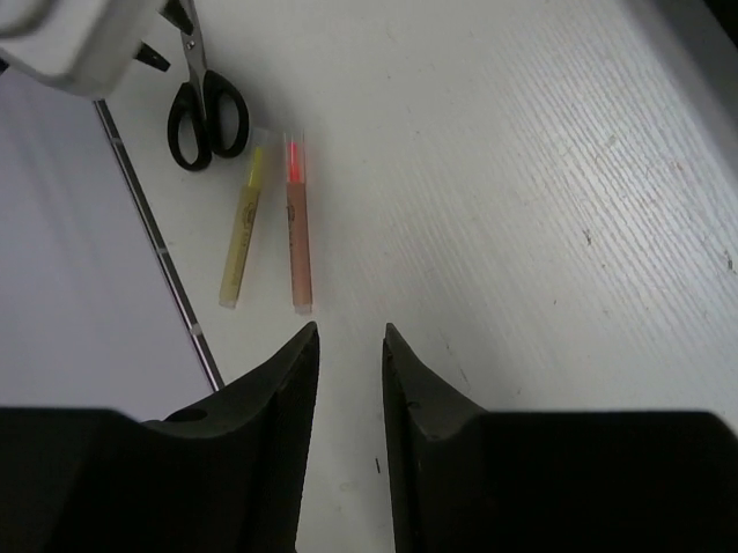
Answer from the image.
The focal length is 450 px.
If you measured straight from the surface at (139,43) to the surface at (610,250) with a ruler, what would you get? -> About 21.8 centimetres.
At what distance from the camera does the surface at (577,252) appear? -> The camera is 23.3 centimetres from the surface at (577,252).
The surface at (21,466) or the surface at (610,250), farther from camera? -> The farther one is the surface at (610,250).
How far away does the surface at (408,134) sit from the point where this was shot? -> 26.3 centimetres, roughly.
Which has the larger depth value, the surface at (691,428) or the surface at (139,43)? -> The surface at (139,43), I'd say.
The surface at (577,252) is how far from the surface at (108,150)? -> I'd say 33.8 centimetres.
